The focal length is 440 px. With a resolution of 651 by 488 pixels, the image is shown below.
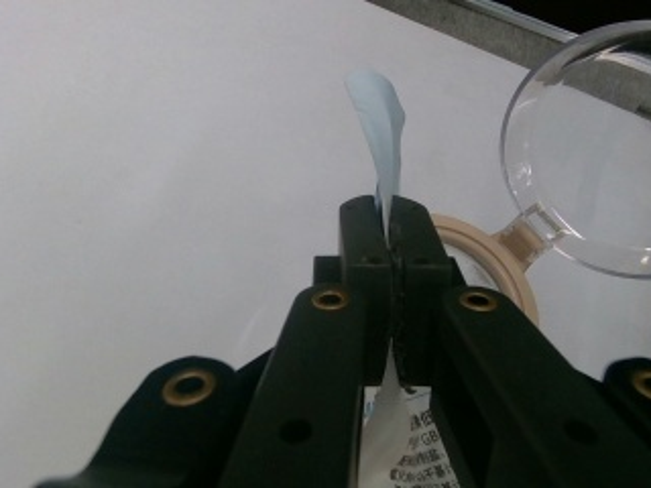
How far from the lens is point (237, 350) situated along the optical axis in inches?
9.43

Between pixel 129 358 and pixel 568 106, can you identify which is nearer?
pixel 129 358

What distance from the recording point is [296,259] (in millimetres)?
265

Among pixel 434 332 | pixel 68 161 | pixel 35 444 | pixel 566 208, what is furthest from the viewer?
pixel 566 208

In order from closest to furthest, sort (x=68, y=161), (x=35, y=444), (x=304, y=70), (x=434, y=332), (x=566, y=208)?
(x=434, y=332), (x=35, y=444), (x=68, y=161), (x=566, y=208), (x=304, y=70)

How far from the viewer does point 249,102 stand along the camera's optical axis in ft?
1.01

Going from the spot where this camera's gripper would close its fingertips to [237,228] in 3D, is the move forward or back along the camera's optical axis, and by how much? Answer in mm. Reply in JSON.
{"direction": "forward", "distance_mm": 162}

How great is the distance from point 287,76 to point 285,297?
16.7cm

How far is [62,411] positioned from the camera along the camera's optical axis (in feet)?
0.72

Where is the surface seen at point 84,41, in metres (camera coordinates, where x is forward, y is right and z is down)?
(0.318, -0.169, -0.142)

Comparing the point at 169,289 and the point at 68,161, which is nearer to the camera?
the point at 169,289

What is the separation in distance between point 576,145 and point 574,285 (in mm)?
117

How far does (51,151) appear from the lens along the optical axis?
27.9cm

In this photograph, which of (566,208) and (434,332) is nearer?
(434,332)

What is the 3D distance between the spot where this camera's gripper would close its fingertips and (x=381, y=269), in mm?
21

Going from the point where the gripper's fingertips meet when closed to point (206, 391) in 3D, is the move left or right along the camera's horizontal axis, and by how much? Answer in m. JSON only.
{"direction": "left", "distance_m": 0.027}

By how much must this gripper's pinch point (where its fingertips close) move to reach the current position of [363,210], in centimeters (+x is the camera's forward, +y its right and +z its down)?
(1.3, 0.0, -0.5)

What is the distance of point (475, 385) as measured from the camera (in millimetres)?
64

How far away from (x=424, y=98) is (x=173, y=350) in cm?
24.4

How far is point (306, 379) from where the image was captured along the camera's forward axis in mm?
61

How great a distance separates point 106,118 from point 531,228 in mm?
265

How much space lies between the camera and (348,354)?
0.07 meters

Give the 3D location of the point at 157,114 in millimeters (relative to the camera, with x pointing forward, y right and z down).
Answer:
(298, -111, -86)

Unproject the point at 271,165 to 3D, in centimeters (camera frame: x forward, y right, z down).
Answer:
(29.0, -3.5, -5.1)

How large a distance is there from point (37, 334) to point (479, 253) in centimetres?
22.2

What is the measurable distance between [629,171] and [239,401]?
362mm

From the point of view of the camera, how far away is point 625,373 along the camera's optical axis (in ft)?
0.20
